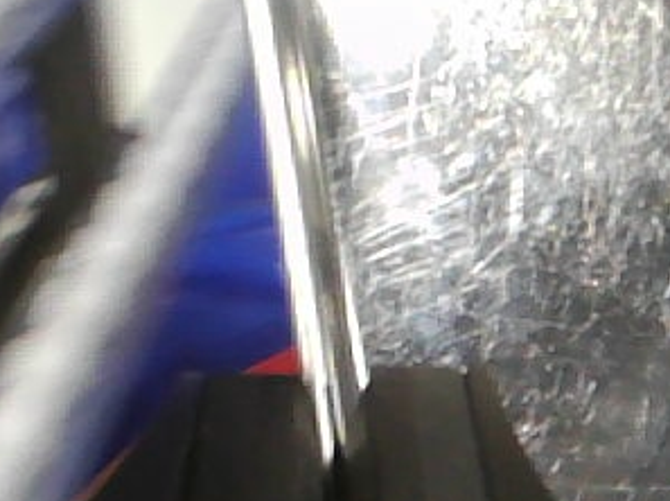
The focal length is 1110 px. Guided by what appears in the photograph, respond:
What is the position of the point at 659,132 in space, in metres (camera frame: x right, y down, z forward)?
(0.047, -0.017, 0.163)

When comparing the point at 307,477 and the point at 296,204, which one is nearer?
the point at 307,477

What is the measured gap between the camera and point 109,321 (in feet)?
1.619

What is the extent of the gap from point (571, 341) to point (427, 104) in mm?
40

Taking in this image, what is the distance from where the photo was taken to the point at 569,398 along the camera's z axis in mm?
161

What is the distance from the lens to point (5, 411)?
1.425ft

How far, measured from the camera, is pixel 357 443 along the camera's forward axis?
10.0 centimetres

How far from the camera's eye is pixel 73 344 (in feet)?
1.546

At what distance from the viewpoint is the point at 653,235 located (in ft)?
0.539

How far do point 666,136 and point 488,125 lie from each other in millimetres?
27

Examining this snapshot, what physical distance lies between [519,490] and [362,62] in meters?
0.079

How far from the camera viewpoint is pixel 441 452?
95 mm

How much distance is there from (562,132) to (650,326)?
0.031 m

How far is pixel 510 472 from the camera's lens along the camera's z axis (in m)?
0.094

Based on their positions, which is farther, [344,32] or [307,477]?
[344,32]

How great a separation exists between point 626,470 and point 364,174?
0.185 ft

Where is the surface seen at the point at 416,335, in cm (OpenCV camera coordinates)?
(1.1, 1.2, 15.9)

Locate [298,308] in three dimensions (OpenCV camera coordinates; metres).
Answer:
(-0.004, 0.007, 0.133)

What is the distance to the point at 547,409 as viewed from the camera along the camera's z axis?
0.530 ft

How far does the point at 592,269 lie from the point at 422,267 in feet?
0.086
